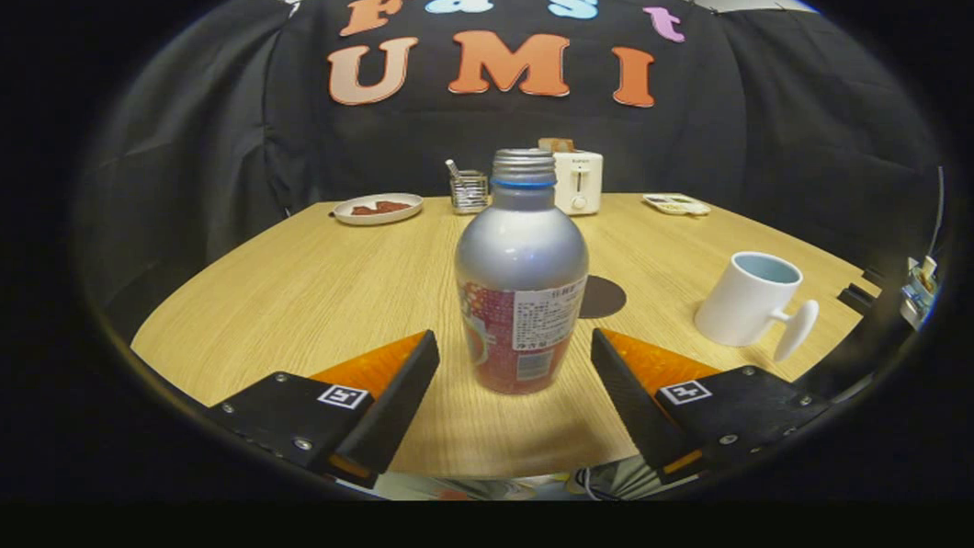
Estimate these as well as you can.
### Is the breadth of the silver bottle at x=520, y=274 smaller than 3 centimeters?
no

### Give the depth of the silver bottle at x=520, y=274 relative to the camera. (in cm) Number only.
11.9

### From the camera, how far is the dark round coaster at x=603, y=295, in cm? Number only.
27.2

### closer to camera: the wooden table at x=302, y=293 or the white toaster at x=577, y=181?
wooden table

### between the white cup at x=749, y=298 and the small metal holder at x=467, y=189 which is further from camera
small metal holder

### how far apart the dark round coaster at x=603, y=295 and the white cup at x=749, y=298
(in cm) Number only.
14.3

